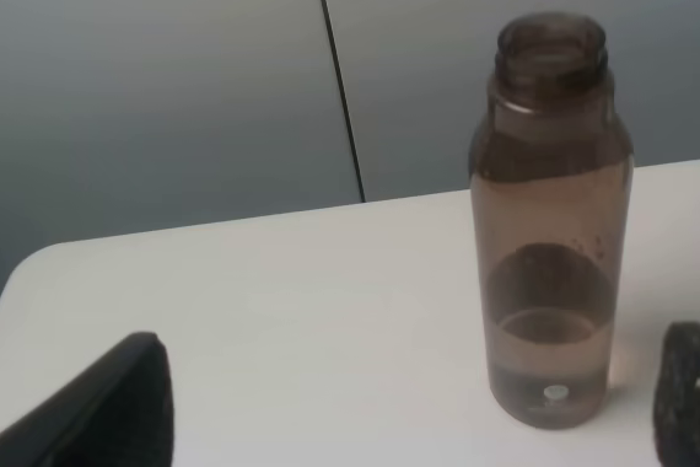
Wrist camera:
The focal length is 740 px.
Please work out how wide the bottle is. Answer in cm.
about 6.1 centimetres
